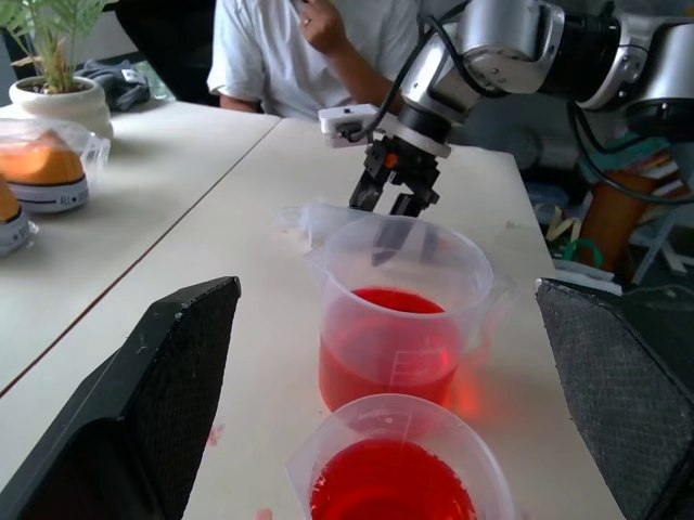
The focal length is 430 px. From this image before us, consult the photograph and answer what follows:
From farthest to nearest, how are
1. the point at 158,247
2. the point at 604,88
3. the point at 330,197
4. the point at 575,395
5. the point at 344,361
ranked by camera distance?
1. the point at 330,197
2. the point at 158,247
3. the point at 604,88
4. the point at 344,361
5. the point at 575,395

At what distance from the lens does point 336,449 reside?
17.3cm

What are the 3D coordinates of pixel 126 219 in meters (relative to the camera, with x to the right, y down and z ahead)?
(-0.217, -0.042, 0.417)

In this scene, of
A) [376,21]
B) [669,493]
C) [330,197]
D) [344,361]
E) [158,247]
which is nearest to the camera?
[669,493]

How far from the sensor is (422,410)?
17.6 centimetres

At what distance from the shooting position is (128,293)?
0.331m

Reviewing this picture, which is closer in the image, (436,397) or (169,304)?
(169,304)

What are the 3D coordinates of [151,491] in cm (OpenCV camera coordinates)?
(-2.9, 3.4, 6.1)

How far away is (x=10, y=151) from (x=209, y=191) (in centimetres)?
18.2

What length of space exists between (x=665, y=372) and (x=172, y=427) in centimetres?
7.4

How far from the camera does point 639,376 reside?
0.065m

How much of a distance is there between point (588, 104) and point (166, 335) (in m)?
0.364

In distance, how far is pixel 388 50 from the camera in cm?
89.8

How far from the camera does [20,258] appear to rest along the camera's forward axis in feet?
1.153

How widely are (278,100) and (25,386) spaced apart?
0.814 m

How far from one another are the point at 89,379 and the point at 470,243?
214 mm

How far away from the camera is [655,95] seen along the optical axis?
29.6cm

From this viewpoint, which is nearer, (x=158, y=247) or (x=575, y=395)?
(x=575, y=395)

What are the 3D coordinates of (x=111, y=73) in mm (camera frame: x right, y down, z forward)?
(-368, -294, 657)

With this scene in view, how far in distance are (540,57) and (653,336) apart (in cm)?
30.2

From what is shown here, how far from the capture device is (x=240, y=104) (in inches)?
36.53

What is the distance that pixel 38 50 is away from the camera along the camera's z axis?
0.467m
